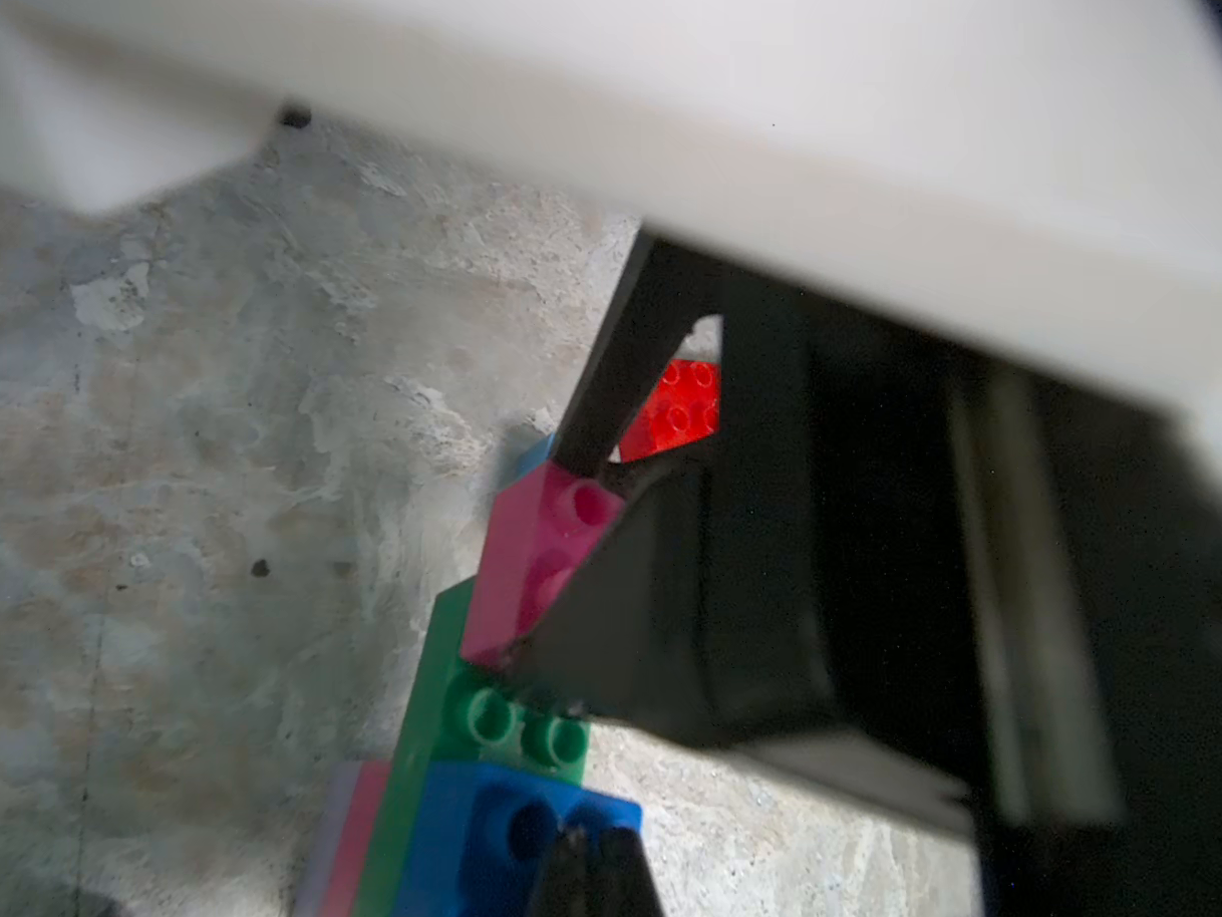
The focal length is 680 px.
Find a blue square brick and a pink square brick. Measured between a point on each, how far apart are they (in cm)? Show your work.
Blue square brick: pixel (497, 813), depth ~ 9.9 cm
Pink square brick: pixel (551, 517), depth ~ 11.3 cm
Difference across the image ~ 4.1 cm
Depth difference = 11.3 - 9.9 = 1.4 cm
Total distance = sqrt(difference across the image**2 + depth difference**2) = sqrt(4.1**2 + 1.4**2) = 4.3 cm
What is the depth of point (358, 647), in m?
0.17
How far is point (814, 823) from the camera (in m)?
0.23
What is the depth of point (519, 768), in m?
0.11
